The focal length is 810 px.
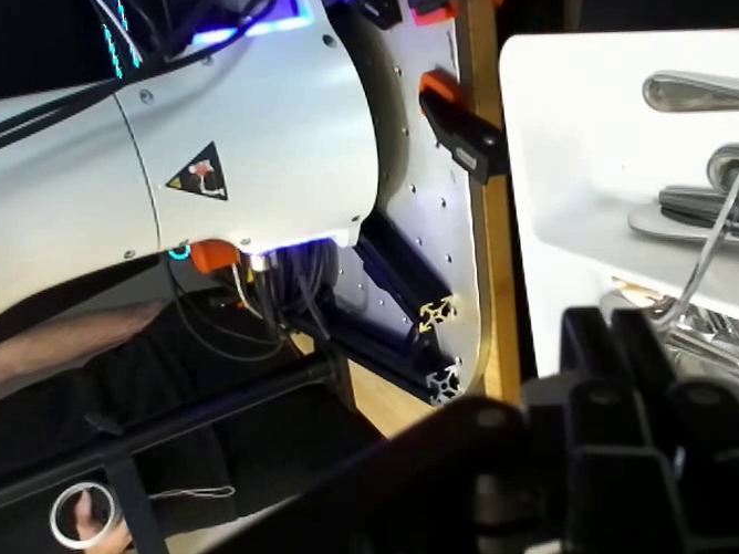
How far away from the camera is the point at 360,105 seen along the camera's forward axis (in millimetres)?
524

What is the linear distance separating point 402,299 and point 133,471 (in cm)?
37.1

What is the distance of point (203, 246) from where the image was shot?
780 millimetres

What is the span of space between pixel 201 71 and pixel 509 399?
11.72 inches

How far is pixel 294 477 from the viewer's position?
1.416 m

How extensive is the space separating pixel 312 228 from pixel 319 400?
3.129ft

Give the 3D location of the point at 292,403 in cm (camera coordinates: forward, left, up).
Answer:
(147.0, 13.4, -22.6)

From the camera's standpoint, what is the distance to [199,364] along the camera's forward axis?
4.554 feet

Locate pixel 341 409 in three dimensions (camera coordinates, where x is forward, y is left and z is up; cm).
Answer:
(148.6, 4.9, -24.2)

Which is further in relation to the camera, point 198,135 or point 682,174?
point 198,135

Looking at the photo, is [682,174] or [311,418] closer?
[682,174]

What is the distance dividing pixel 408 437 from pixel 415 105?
0.428m

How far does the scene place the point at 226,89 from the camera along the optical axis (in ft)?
1.676

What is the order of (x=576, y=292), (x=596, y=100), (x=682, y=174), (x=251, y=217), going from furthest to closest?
(x=251, y=217), (x=576, y=292), (x=596, y=100), (x=682, y=174)

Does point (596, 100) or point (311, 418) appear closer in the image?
point (596, 100)

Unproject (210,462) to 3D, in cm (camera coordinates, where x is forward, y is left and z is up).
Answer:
(137.6, 25.8, -30.8)

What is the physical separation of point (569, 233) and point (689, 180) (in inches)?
2.51

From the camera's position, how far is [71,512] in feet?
4.540

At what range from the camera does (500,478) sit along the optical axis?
0.117 m

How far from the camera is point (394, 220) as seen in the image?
0.603m

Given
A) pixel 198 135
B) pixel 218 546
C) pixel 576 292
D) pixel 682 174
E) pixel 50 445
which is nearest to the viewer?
pixel 218 546

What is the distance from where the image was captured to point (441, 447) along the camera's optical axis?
4.40 inches

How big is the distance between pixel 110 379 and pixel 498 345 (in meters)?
1.016
